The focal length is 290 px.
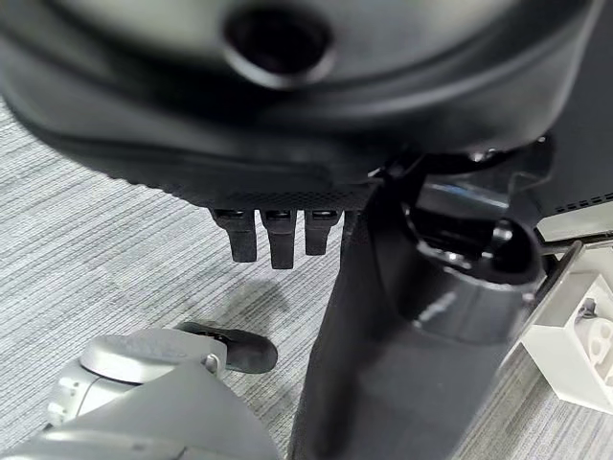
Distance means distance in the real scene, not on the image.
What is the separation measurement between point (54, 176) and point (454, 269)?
69.5cm

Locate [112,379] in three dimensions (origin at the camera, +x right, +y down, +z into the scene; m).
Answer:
(-0.157, 0.105, 0.221)

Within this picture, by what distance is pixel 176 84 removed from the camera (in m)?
0.05

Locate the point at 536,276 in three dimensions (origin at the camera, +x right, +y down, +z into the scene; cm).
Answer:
(4.6, 0.7, 6.2)

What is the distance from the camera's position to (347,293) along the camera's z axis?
82 mm

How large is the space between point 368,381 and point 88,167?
0.09 m

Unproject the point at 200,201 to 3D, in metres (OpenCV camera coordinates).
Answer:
(-0.036, -0.012, 0.087)

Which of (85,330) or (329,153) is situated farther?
(85,330)

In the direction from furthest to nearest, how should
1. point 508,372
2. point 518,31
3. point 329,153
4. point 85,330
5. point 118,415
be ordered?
point 508,372, point 85,330, point 118,415, point 329,153, point 518,31

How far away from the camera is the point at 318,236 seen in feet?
0.50

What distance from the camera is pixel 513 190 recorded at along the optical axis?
0.211 ft

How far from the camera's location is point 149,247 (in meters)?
0.54

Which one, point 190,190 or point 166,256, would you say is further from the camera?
point 166,256

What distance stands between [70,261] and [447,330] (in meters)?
0.65

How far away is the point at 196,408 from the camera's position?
0.456ft

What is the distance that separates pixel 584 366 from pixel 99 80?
86.0cm

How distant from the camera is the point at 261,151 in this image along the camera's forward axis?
0.06m

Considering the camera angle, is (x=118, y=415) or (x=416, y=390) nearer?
(x=416, y=390)

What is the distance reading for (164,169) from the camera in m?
0.06

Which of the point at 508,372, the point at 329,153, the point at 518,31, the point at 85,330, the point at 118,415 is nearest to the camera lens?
the point at 518,31

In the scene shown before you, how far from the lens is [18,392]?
46.3 cm

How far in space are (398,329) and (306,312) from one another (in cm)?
55.2

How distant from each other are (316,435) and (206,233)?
1.756ft
